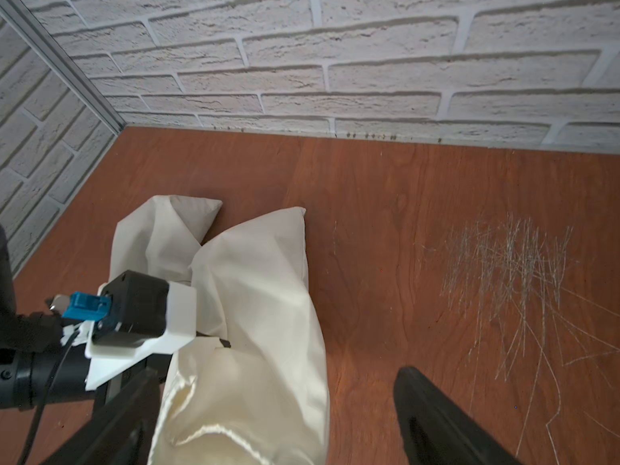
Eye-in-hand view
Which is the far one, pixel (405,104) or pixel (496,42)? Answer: That would be pixel (405,104).
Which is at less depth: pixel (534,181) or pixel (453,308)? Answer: Going with pixel (453,308).
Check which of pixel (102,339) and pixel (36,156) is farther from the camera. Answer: I think pixel (36,156).
